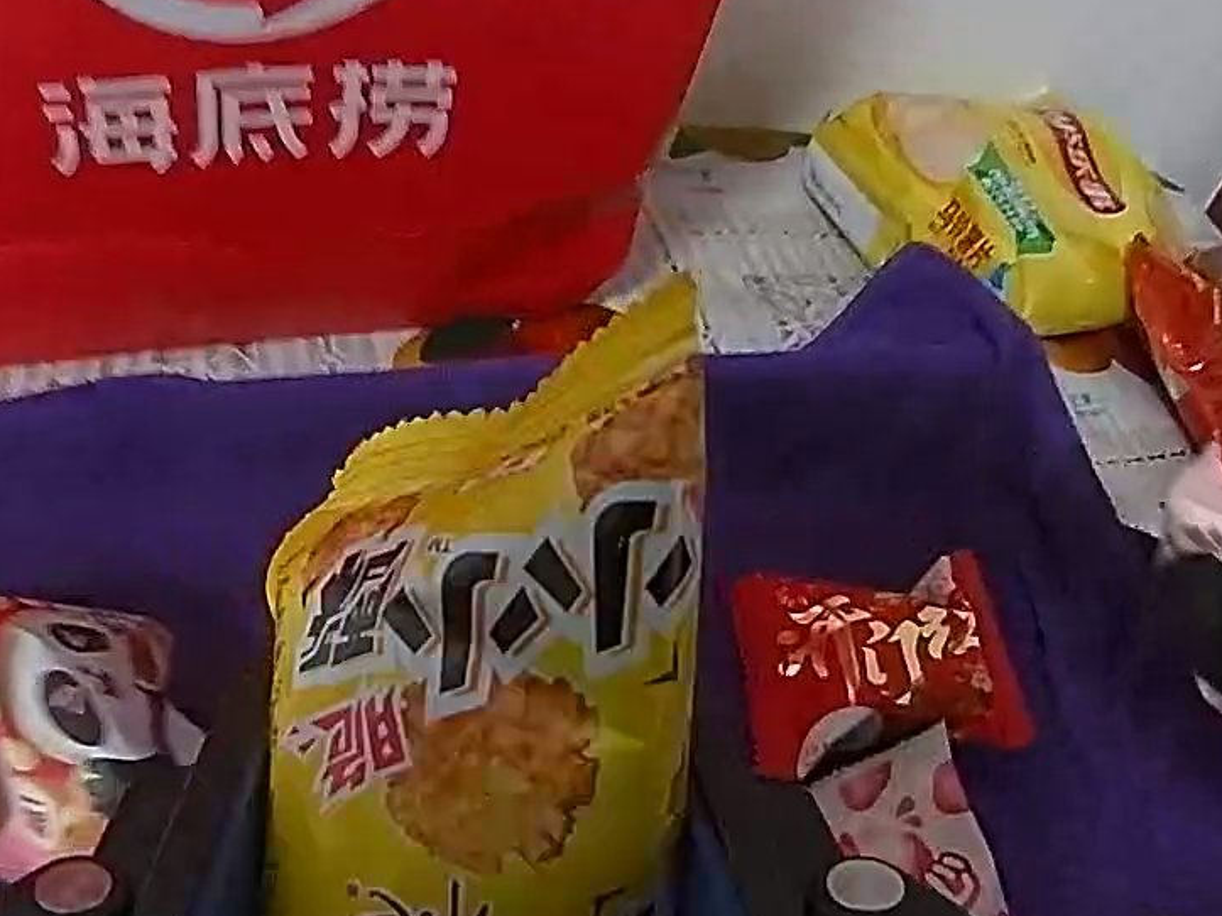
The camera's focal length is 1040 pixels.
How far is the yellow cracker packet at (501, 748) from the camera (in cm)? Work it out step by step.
Real size ≈ 3.7 cm
Edge pixels: (272, 736), (686, 759)
Apparent size = √((686 - 272)² + (759 - 736)²) = 415 px
Depth = focal length × real size / apparent size = 1040 × 3.7 / 415 = 9.3 cm
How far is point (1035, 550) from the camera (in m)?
0.267
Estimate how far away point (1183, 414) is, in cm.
32.1
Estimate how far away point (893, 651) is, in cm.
22.9
